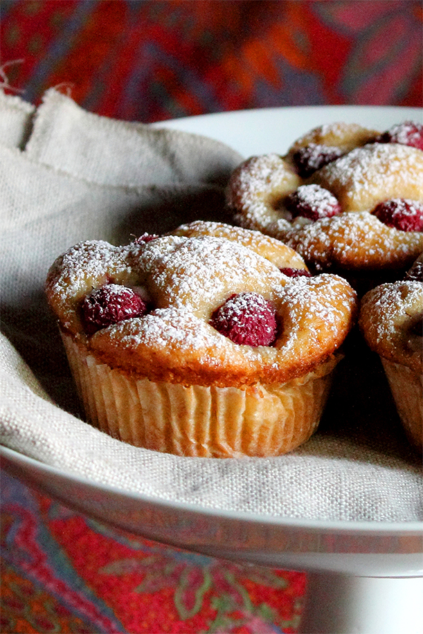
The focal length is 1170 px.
Distance (the spot at 174,199, the white paper muffin wrapper at 199,410) (cm): 11.5
3D distance between the raspberry muffin at 200,338 and the red raspberry at 246,320 (cm): 1.3
camera range to the raspberry muffin at 200,338 (cm): 28.4
